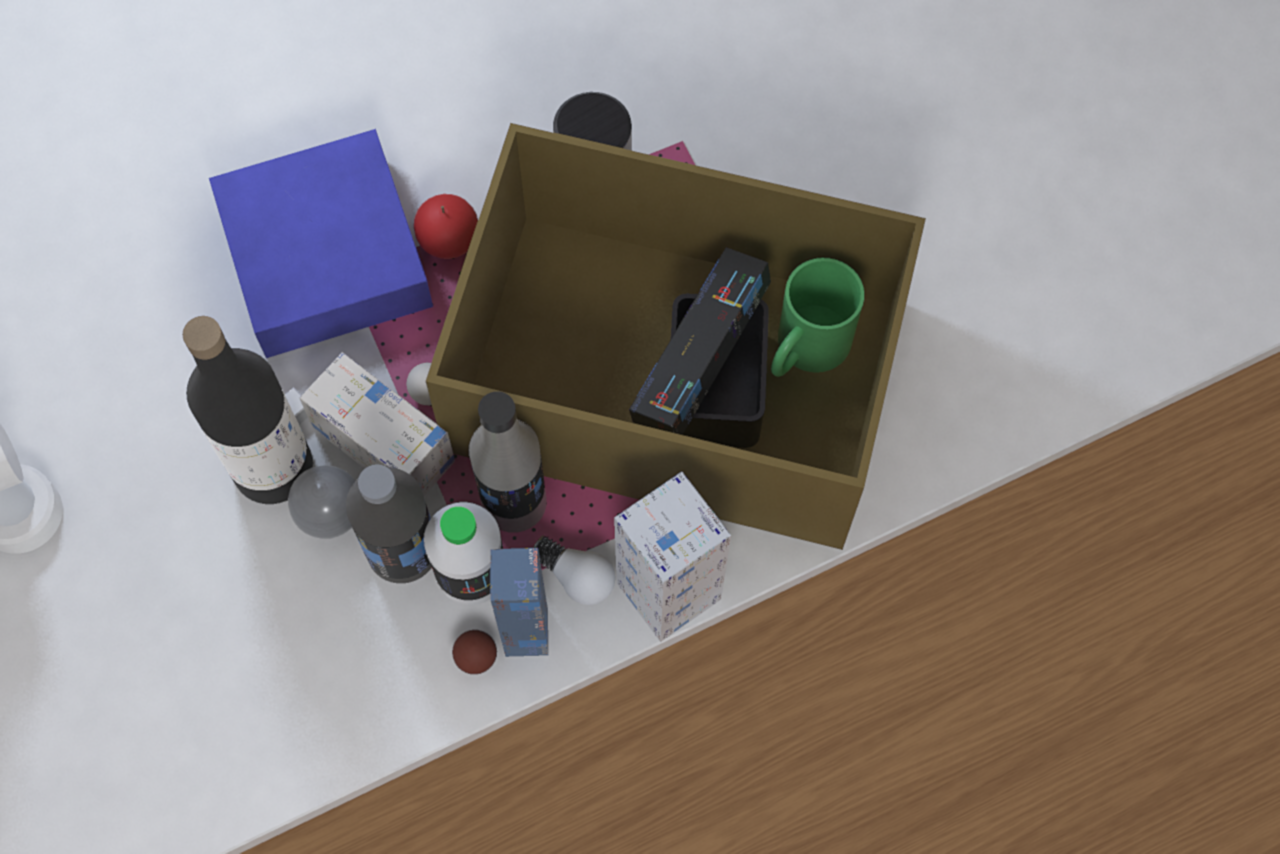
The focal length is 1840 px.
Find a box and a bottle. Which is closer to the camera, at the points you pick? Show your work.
Box: at (320, 243), depth ≈ 173.2 cm
Bottle: at (462, 551), depth ≈ 156.4 cm
Comparison: 156.4 < 173.2
Closer to the camera: bottle
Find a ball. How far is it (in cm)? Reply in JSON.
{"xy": [474, 652], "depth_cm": 161.1}
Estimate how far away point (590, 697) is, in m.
2.41
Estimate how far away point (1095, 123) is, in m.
1.85
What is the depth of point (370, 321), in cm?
175.5
